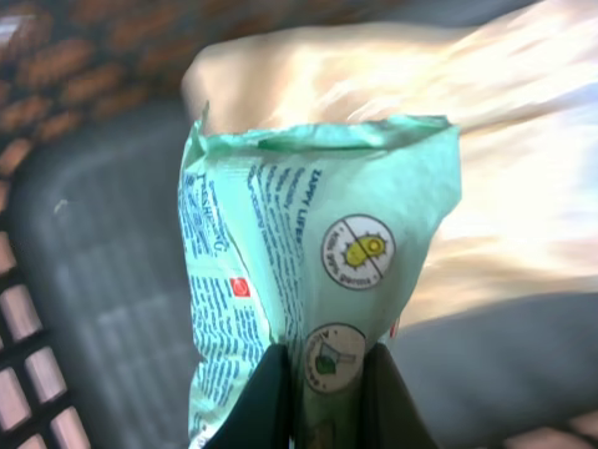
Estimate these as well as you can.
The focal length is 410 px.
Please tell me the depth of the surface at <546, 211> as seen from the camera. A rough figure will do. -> 21 centimeters or so.
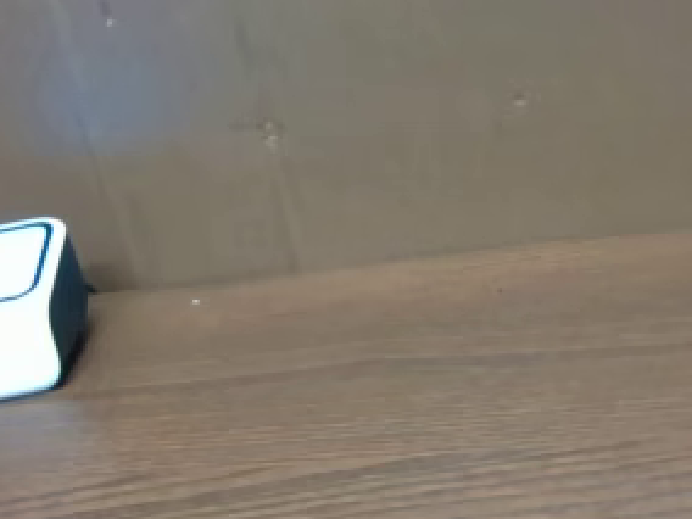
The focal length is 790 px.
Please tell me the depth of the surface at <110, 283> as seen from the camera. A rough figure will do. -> 70 centimeters or so.
